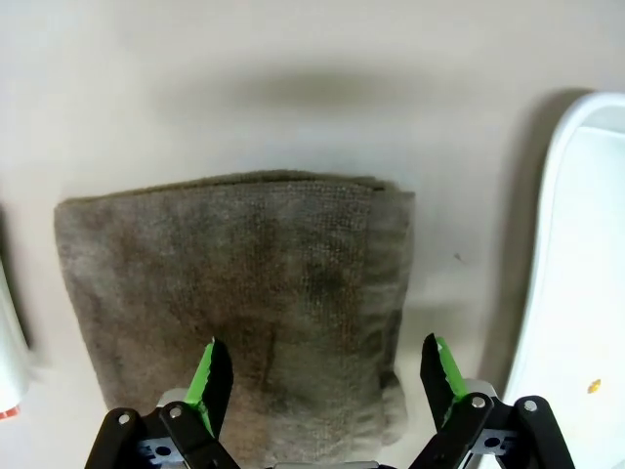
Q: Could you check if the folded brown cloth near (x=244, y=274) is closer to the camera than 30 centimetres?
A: Yep.
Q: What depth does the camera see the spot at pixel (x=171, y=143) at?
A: About 14.1 centimetres.
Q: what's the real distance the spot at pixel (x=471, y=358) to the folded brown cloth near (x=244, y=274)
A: About 11.2 centimetres.
